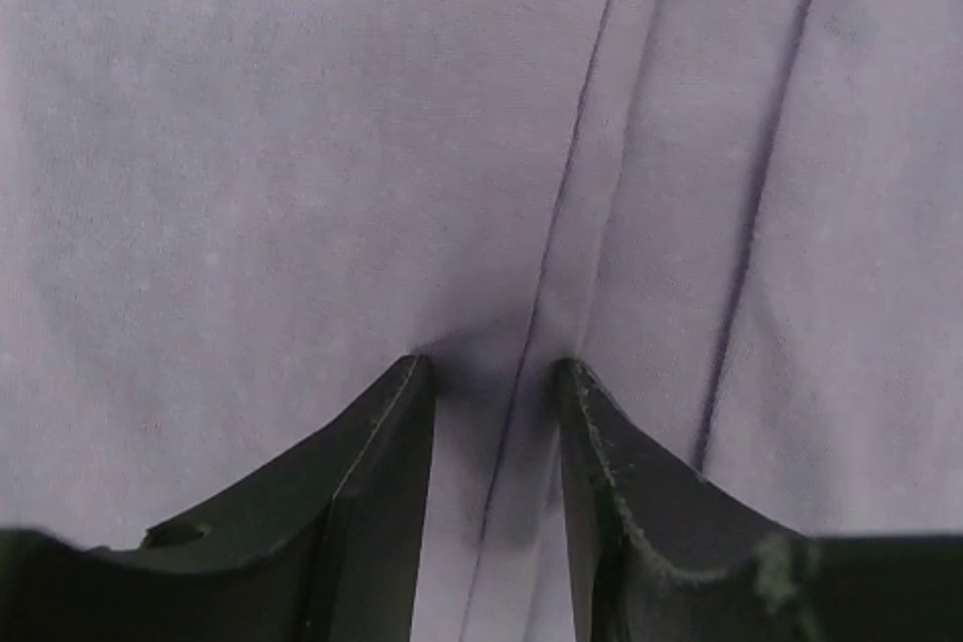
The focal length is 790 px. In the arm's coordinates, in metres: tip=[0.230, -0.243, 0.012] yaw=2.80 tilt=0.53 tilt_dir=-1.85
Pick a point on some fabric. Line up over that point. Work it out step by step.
Fabric: at (733, 77)
Going straight down, the gripper lands at: (497, 358)
Error right in the image ≈ 0.043 m
Error up in the image ≈ 0.056 m
Image right, in the arm's axes = (cos(yaw), sin(yaw)) = (cos(2.80), sin(2.80)) = (-0.942, 0.335)
Image up, in the arm's axes = (-sin(yaw), cos(yaw)) = (-0.335, -0.942)
Move = error right × image right + error up × image up = 0.043 × (-0.942, 0.335) + 0.056 × (-0.335, -0.942) = (-0.059, -0.038) m
Goal = tip + move = (0.230, -0.243) + (-0.059, -0.038) = (0.171, -0.281) m
Length of the move = √((-0.059)² + (-0.038)²) = 0.070 m
Lined up already (within 0.02 m)? 0.070 ≥ 0.02, so no
